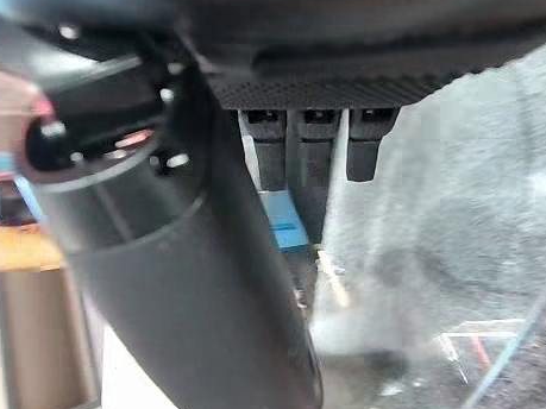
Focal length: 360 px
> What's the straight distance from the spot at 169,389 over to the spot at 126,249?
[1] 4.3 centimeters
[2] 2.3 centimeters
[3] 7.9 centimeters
1
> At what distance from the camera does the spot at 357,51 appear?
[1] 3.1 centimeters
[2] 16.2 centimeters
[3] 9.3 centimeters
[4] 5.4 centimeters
4
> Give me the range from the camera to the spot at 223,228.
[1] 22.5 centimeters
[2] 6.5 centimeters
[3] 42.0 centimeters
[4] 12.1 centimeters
2
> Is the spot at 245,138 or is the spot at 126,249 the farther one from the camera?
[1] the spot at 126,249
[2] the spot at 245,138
2
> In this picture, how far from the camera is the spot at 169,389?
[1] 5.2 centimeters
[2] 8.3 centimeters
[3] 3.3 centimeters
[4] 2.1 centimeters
2
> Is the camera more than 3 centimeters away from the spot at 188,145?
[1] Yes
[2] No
1
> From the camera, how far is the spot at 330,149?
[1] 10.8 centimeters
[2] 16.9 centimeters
2
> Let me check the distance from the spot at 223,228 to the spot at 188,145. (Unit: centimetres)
1.6 centimeters.
